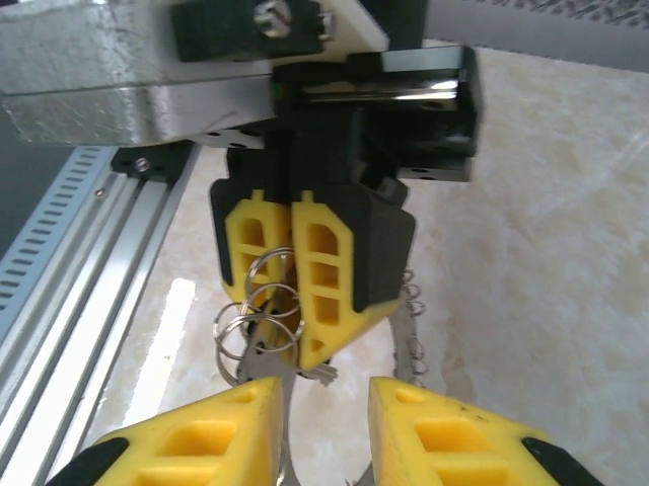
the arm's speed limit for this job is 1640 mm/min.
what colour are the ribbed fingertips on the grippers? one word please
yellow
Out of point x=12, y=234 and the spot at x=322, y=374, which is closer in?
spot at x=322, y=374
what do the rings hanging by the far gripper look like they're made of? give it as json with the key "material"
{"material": "metal"}
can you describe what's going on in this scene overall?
two robot grippers are working over a pale, marbled surface, one close to the camera and another facing it. the far one is holding a shiny metal piece with several rings around it. there are metal rails along the left side.
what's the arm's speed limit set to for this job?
the speed limit is 1640 mm/min.
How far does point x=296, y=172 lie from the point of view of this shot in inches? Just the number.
4.6
